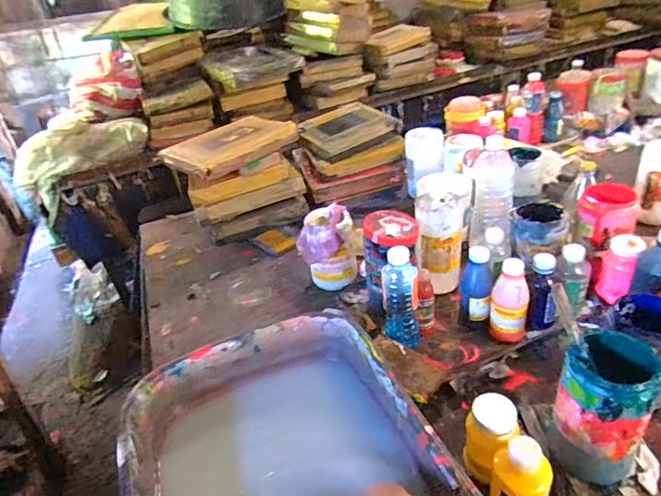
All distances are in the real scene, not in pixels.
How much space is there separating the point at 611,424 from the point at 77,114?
2004 mm

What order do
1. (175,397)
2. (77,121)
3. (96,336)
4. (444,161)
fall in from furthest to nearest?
(96,336) > (77,121) > (444,161) > (175,397)

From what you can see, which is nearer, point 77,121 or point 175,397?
point 175,397

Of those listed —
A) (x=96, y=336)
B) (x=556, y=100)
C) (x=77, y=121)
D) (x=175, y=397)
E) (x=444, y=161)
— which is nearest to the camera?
(x=175, y=397)

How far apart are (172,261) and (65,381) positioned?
1.33 m

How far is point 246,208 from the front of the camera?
1174 millimetres

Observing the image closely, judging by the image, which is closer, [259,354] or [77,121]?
[259,354]

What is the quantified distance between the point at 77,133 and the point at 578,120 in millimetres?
1711

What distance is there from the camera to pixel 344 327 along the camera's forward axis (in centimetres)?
65.1

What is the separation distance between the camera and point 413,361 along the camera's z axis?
73.8 centimetres

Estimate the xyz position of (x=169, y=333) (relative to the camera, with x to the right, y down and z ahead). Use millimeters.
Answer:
(-318, 169, 936)

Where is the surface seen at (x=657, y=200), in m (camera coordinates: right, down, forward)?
(0.696, -0.101, 1.012)

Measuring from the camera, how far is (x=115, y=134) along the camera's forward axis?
169.4 cm

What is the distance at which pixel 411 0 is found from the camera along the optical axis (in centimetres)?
243.2

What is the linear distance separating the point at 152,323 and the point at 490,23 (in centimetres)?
186.4

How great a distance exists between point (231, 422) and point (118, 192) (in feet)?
4.67

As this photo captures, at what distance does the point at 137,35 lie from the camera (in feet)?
6.21

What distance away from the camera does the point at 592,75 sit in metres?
1.46

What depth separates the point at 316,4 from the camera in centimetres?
179.7

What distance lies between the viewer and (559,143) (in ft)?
4.78

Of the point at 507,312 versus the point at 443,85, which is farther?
the point at 443,85

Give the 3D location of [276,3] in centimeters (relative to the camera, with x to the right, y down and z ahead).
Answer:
(-21.0, -95.1, 184.4)

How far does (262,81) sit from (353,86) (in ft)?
1.19
